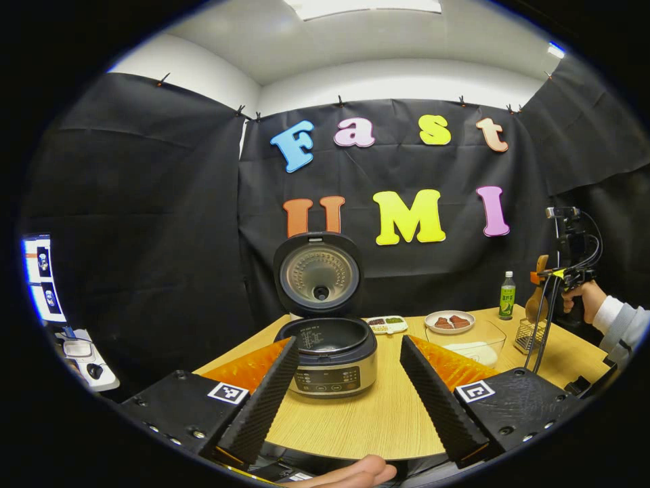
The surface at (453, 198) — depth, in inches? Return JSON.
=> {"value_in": 37.2}
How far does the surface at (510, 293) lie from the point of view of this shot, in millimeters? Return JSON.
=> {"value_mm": 573}
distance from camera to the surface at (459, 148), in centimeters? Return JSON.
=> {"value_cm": 92.1}
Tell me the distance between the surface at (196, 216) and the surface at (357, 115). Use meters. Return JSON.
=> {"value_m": 1.063}
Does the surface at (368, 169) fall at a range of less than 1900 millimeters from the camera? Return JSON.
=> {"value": true}
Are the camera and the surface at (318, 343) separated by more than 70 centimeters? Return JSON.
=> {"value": false}
